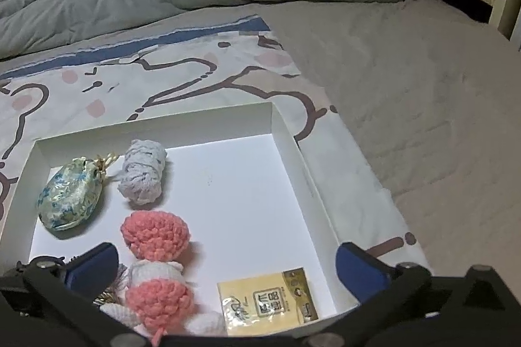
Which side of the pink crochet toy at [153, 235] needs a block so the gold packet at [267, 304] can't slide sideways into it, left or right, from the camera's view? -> right
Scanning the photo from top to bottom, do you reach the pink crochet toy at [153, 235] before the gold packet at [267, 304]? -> yes
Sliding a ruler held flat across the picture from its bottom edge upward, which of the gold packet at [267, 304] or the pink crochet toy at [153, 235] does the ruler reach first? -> the gold packet
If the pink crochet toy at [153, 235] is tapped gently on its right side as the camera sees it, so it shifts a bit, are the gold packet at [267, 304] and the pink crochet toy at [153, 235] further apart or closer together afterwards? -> further apart
